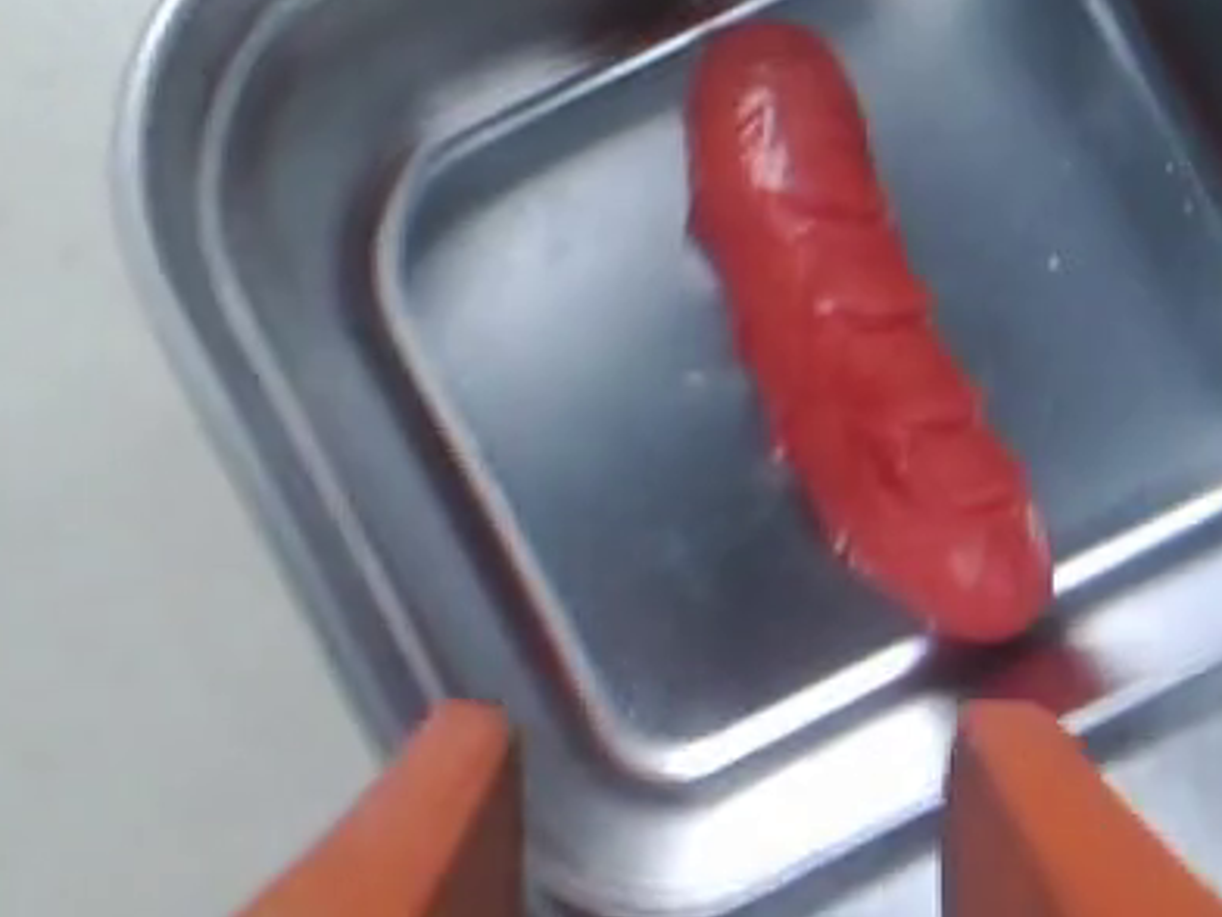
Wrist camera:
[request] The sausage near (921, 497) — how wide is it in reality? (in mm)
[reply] 26 millimetres
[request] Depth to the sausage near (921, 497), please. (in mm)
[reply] 206 millimetres
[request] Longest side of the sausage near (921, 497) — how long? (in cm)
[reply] 9.1 centimetres
